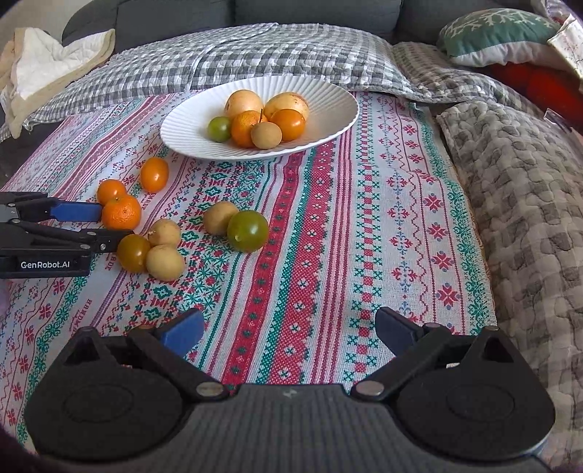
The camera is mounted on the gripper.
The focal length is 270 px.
Operator: Which 3D move takes the green tomato at pixel [247, 230] to the white ribbed plate at pixel [332, 107], stated as camera left/right, up/down and forward/back distances? I need it in cm.
Robot: Right by 7.6 cm, up by 14.5 cm, forward by 9.5 cm.
Operator: Considering only width, is the green tomato at pixel [247, 230] too wide to pass between fingers opened to 1 cm? Answer yes or no.
Robot: Yes.
